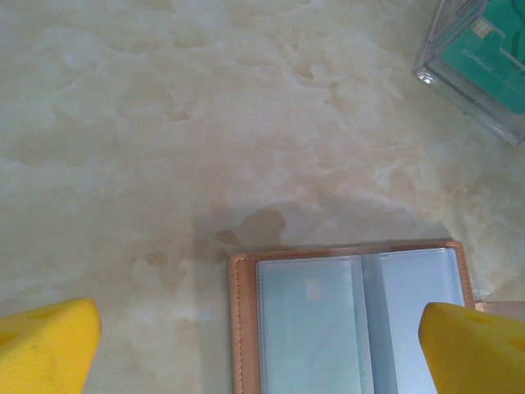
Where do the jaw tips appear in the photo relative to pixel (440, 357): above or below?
Above.
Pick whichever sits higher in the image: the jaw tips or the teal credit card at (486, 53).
The teal credit card at (486, 53).
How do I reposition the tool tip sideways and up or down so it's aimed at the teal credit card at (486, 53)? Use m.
0.160 meters to the right; 0.066 meters up.
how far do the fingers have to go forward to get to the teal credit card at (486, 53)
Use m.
0.180 meters.
